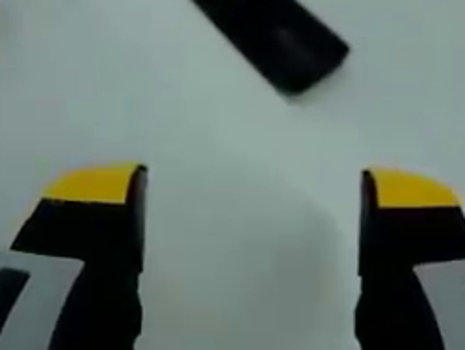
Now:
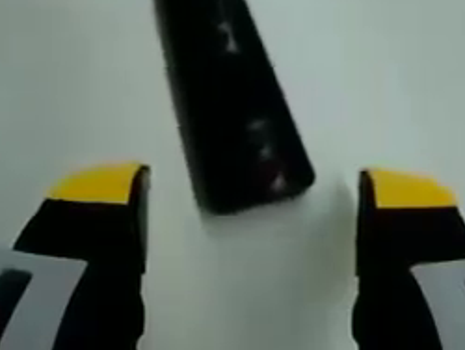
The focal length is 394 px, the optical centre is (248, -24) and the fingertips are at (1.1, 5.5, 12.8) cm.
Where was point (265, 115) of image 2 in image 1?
[285, 26]
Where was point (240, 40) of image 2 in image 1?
out of view
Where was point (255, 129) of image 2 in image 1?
[283, 35]
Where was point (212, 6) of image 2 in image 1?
out of view
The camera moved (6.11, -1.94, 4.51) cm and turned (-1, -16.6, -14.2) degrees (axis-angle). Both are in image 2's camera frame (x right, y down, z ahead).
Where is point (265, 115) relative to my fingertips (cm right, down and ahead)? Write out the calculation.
In image 1: (285, 26)
Lens distortion: small
Without the rotation = (285, 26) rotated by (1, 16.6, 14.2) degrees = (391, 45)
Parallax in x = 391 - 265 = 126 px
Pixels from centre = 391 - 248 = 143 px
Depth = (focal length * move right - pixels from centre * move ahead) / parallax = (394 * 6.11 - 143 * 4.51) / 126 = (2407.34 - 644.93) / 126 = 1762.41 / 126 = 14.0 cm
Right of the camera: about 0.6 cm
Down from the camera: about 5.2 cm
From the fingertips = (right, down, depth) - fingertips = (0.6, 5.2, 14.0) - (1.1, 5.5, 12.8) = (-0.5, -0.3, 1.2) cm
Between the fingers? maybe
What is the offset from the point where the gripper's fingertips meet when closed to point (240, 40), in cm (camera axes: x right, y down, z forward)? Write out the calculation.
In image 1: out of view, so can't triangulate
Depth by eye: about 16.2 cm
Right of the camera = (x - centre x) * depth / focal length = (240 - 248) * 16.2 / 394 = -0.3 cm
Down from the camera = (y - centre y) * depth / focal length = (40 - (-24)) * 16.2 / 394 = 2.6 cm
From the fingertips = (right, down, depth) - fingertips = (-0.3, 2.6, 16.2) - (1.1, 5.5, 12.8) = (-1.4, -2.9, 3.4) cm
Between the fingers? no
